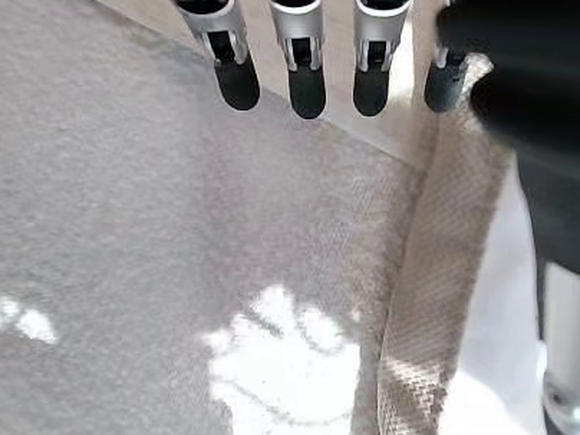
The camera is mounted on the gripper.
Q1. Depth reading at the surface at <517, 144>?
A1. 6.6cm

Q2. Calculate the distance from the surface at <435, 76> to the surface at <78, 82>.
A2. 21.6cm

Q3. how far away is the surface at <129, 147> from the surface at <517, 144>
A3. 25.9cm

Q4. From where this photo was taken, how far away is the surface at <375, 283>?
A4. 28.9cm

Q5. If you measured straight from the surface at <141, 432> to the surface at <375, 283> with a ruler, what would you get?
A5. 18.4cm

